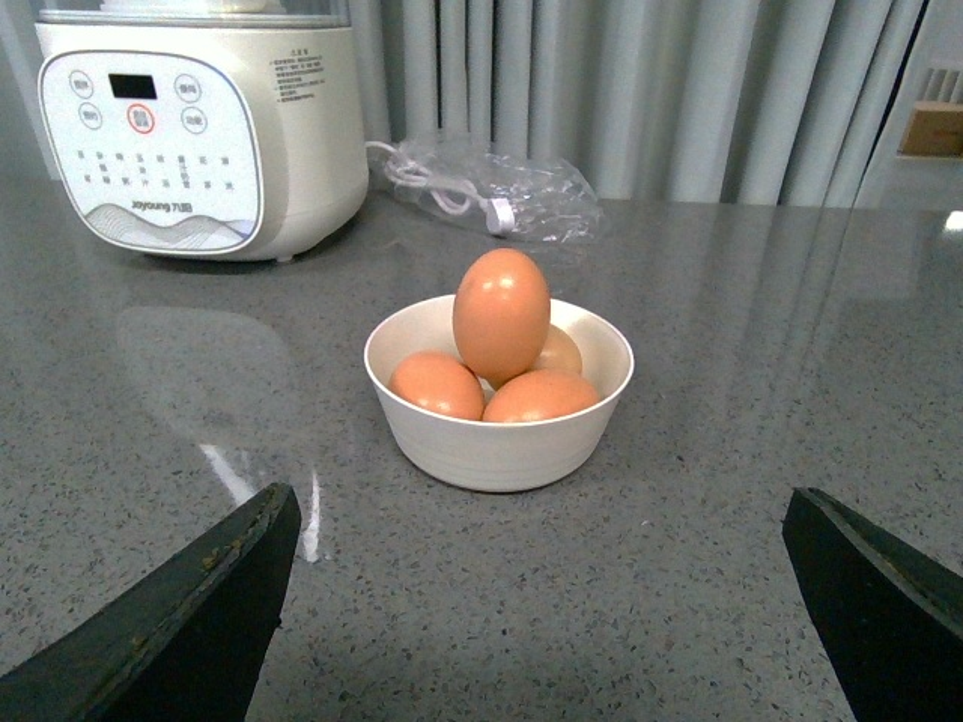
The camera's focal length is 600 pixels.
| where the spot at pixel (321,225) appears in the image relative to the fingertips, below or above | above |
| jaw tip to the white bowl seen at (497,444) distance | 12.9cm |
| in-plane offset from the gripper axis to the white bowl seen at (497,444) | left 0.3cm, down 7.0cm |
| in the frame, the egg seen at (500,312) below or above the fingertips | above |
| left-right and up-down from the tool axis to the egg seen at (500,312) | left 0.1cm, down 3.5cm |
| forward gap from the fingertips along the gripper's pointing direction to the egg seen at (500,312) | 15.3cm |
